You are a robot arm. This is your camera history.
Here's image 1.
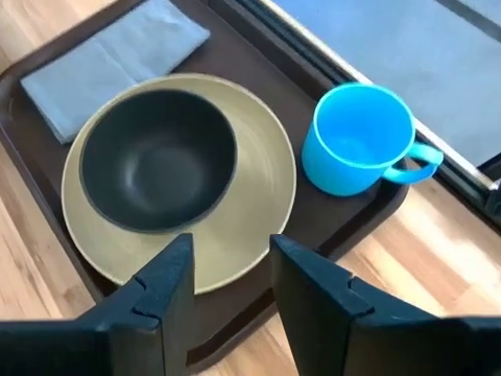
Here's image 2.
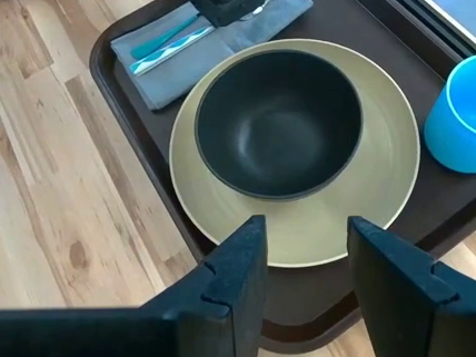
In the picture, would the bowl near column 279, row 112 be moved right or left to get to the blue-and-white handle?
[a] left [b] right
a
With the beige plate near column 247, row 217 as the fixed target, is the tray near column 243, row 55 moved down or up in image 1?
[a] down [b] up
a
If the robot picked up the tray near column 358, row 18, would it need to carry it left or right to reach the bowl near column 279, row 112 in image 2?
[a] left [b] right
a
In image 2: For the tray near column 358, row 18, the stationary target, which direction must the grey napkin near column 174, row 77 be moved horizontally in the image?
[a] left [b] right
b
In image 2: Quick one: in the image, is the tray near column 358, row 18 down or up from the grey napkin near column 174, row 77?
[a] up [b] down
a
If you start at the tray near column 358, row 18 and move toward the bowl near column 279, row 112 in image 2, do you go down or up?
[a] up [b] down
b
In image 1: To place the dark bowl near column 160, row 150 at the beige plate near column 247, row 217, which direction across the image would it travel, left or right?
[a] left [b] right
b
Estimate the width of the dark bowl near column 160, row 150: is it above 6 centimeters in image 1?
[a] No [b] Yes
b
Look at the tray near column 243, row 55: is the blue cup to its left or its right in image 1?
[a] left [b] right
b
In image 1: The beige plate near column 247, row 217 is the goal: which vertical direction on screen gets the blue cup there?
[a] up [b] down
b
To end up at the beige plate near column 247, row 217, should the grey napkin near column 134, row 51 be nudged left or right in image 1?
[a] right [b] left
a
